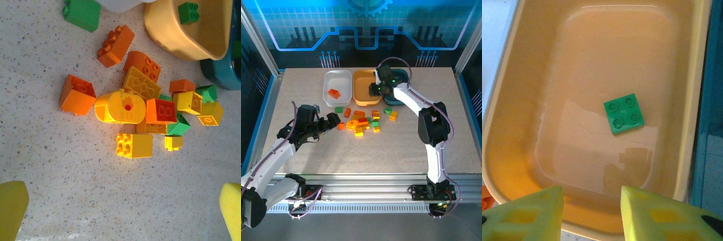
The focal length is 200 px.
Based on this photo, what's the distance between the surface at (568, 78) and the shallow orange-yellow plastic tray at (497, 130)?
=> Roughly 9.8 centimeters.
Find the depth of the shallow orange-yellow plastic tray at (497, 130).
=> Roughly 17.2 centimeters.
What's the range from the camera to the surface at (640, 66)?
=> Roughly 21.3 centimeters.
